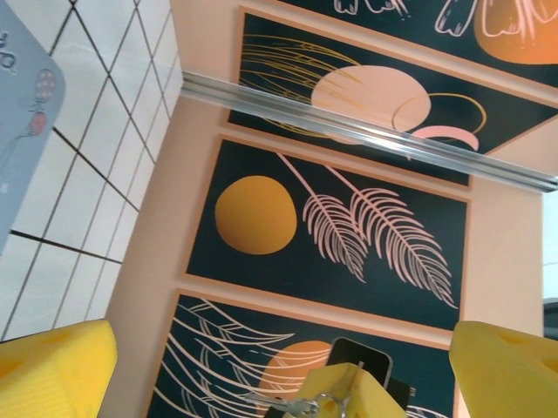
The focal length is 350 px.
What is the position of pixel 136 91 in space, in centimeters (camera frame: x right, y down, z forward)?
(-20.2, -17.2, 49.1)

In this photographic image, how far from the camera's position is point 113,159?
1.560 ft

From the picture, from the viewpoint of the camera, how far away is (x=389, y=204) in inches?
31.71

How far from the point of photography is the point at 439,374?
732 mm

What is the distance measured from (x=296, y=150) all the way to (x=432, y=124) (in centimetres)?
30.7

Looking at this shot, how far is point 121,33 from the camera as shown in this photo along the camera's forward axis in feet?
1.321

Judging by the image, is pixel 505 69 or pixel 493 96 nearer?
pixel 505 69

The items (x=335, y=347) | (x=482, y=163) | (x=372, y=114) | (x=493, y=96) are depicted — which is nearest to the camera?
(x=335, y=347)

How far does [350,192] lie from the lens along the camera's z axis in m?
0.798

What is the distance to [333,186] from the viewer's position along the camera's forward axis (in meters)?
0.796

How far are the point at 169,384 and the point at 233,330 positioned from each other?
0.498 feet

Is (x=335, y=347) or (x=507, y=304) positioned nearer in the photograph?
(x=335, y=347)

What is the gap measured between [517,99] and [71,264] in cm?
77.6

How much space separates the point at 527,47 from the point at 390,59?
0.660ft

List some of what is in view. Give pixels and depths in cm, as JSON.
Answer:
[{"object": "key", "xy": [301, 405], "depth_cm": 14.6}]

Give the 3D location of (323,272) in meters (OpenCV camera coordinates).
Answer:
(0.101, 0.133, 0.748)

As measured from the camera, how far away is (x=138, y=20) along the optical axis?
43.9 centimetres

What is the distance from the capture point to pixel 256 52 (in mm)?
662
